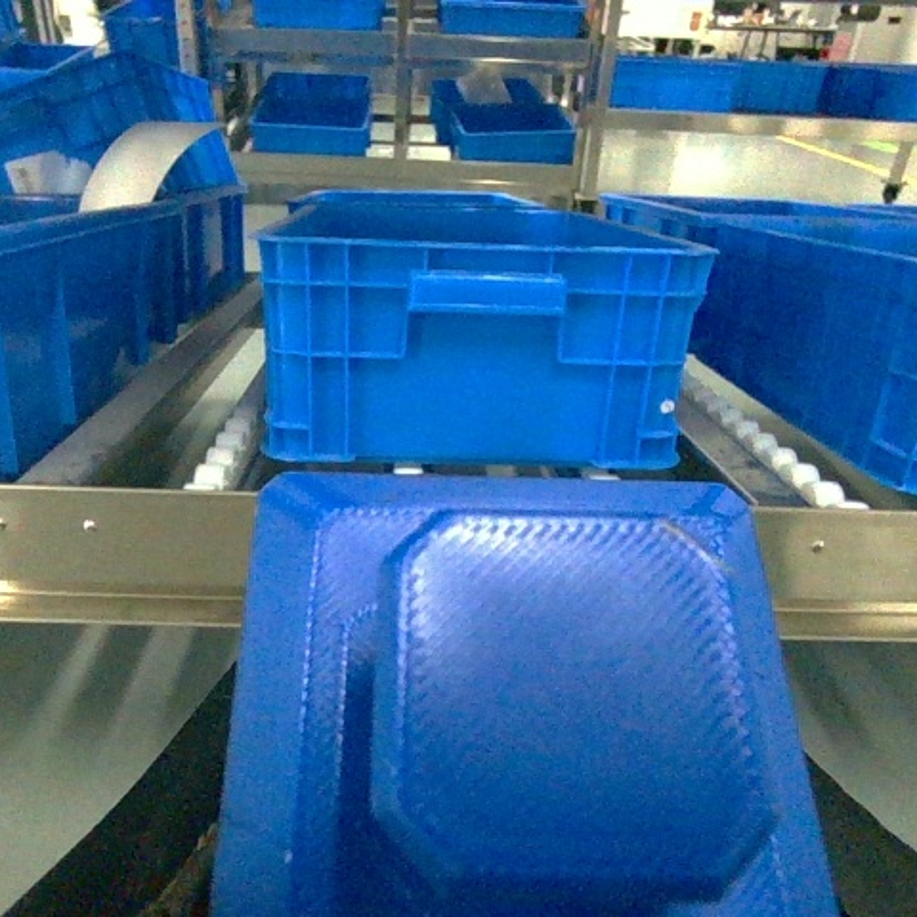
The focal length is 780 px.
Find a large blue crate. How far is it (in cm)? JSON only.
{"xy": [509, 335], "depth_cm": 53.1}
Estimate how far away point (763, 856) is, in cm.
6.0
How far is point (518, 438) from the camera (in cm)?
56.7
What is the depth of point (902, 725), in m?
0.842
